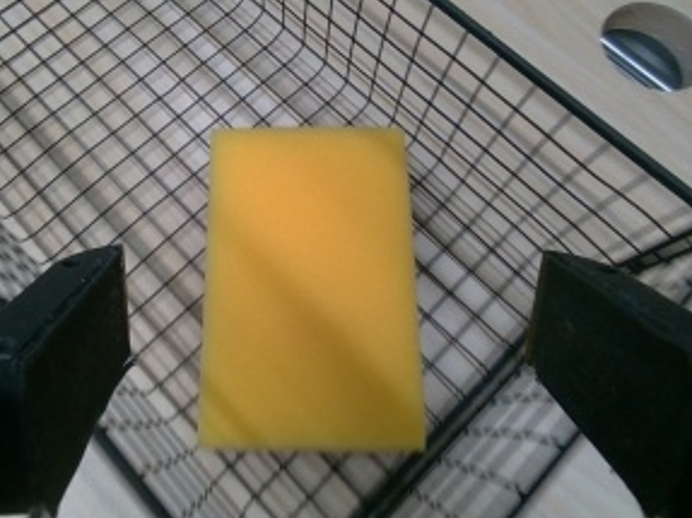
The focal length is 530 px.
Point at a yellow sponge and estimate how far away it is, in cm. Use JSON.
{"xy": [309, 285], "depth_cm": 16.8}
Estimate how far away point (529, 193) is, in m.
0.214
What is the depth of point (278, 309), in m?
0.166
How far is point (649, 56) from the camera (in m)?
0.262
